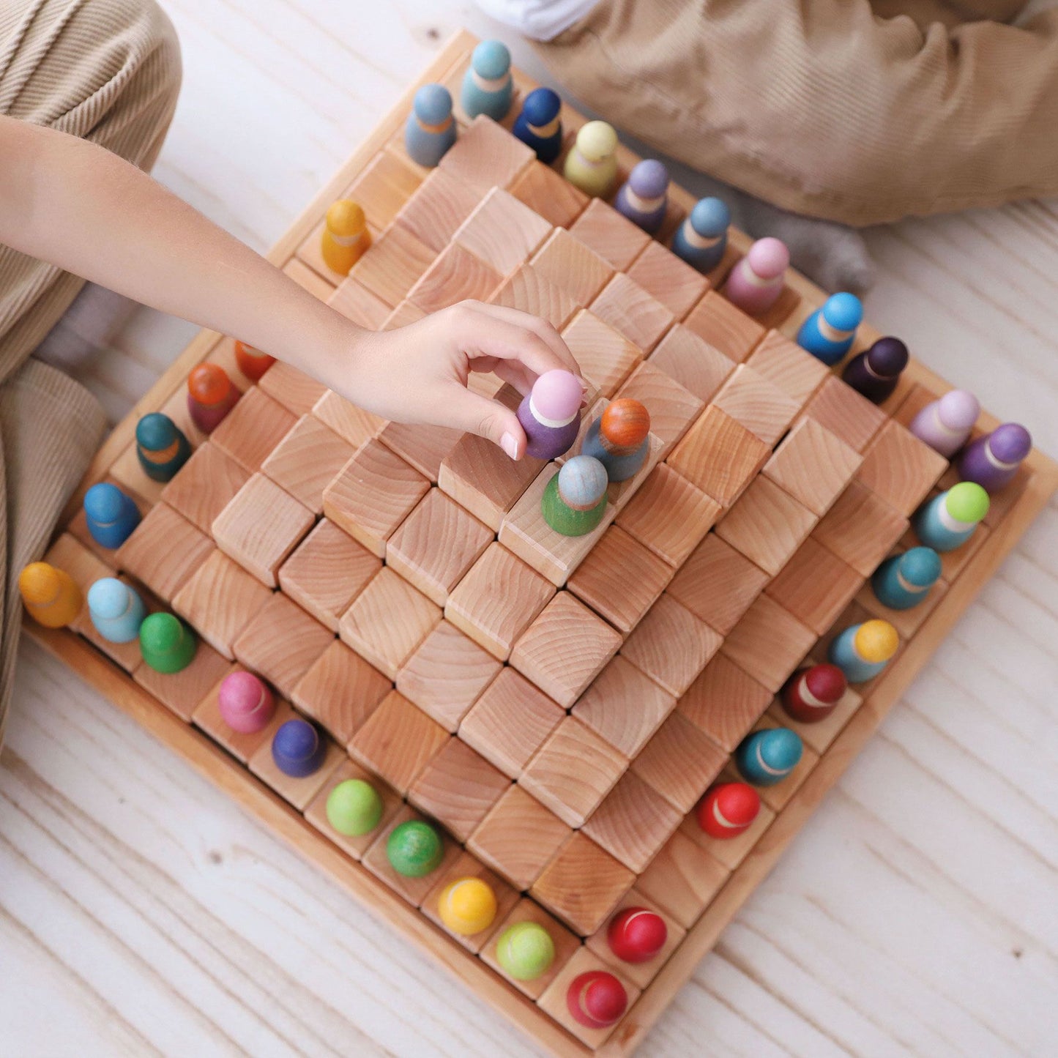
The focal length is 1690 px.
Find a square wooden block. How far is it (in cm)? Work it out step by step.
Position in the image: (373, 495)
Edge pixels: (351, 535), (397, 456)
Size in pixels = √((397 − 351)² + (535 − 456)²) = 91 px
Real size ≈ 4.3 cm
Depth = focal length × real size ÷ size in pixels = 1690 × 4.3 ÷ 91 = 79.9 cm
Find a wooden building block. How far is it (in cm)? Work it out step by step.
Position in the image: (544, 537)
Edge pixels: (515, 503), (578, 565)
Size in pixels = √((578 − 515)² + (565 − 503)²) = 88 px
Real size ≈ 3.9 cm
Depth = focal length × real size ÷ size in pixels = 1690 × 3.9 ÷ 88 = 74.9 cm
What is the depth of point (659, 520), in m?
0.778
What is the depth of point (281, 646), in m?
0.829
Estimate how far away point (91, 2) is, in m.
0.869
